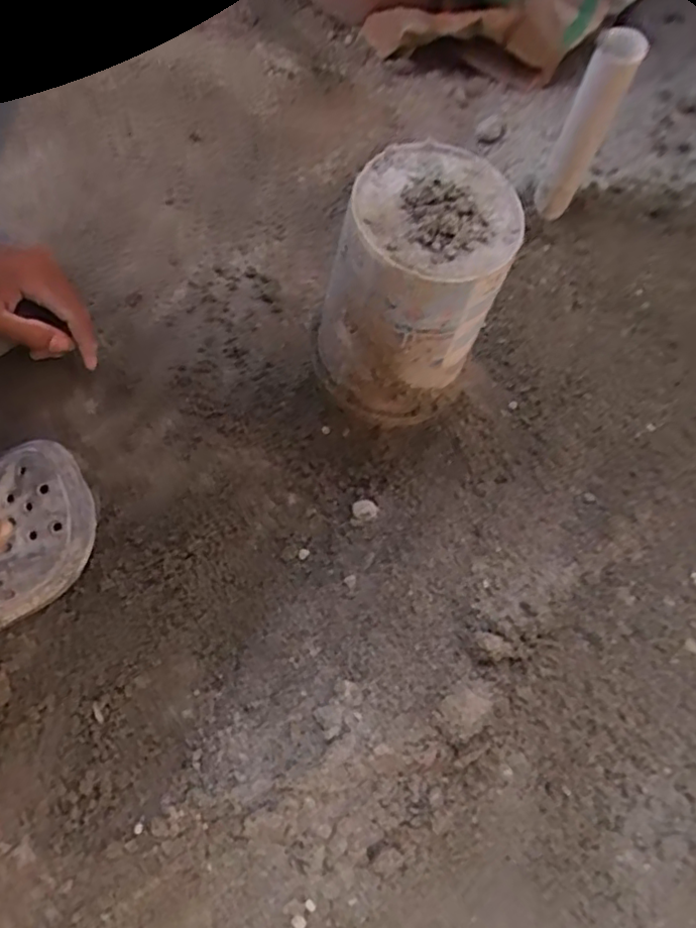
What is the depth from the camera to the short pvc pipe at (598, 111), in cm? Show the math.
Edges: (631, 27), (537, 214)
True span across the line of sight ~ 17.9 cm
Span in pixels = sqrt((631 - 537)**2 + (214 - 27)**2) = 209 px
Focal length ~ 620 px
Depth = focal length * true span / span in pixels = 620 * 17.9 / 209 = 53.1 cm
